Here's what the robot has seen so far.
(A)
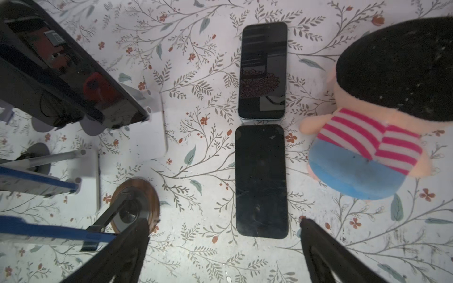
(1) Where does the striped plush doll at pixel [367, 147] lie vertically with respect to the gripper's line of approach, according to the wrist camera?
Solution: The up/down move of the end effector in its own frame that lines it up with the striped plush doll at pixel [367, 147] is 14 millimetres up.
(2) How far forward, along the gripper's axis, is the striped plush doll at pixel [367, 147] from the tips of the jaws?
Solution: In the pointing direction, the distance still to close between the jaws and the striped plush doll at pixel [367, 147] is 64 millimetres.
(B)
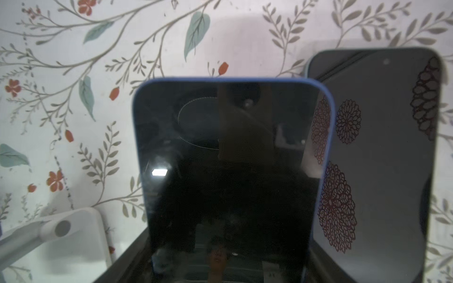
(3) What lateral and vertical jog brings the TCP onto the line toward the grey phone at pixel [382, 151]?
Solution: Lining up the fingers on the grey phone at pixel [382, 151] means moving them 93 millimetres right and 39 millimetres up.
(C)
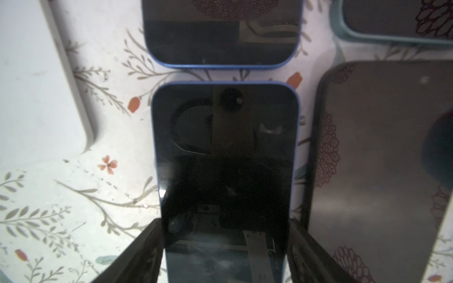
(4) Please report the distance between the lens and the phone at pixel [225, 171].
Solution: The camera sees the phone at pixel [225, 171] at a depth of 81 millimetres.
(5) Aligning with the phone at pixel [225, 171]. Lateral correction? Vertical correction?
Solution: The alignment correction needed for the phone at pixel [225, 171] in the end effector's frame is 1 millimetre right and 37 millimetres up.
